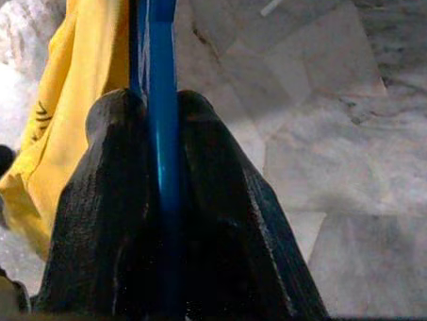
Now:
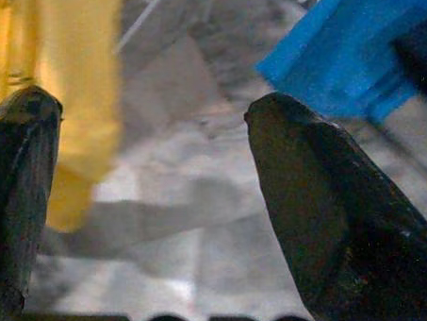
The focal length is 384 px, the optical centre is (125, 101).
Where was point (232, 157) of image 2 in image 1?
[377, 147]
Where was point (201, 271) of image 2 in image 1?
[316, 255]
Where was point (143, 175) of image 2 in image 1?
[271, 144]
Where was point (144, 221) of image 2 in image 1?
hidden
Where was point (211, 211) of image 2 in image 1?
[340, 199]
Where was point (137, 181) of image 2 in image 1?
[263, 149]
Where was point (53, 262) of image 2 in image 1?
hidden
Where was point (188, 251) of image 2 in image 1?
[306, 232]
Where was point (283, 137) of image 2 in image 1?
on the gripper
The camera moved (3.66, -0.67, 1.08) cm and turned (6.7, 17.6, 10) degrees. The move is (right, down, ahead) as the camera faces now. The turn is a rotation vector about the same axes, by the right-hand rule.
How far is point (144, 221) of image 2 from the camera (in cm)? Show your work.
In image 1: hidden, so can't triangulate
Depth ≈ 85.2 cm
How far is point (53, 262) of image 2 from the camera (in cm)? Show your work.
In image 1: hidden, so can't triangulate
Depth ≈ 75.6 cm
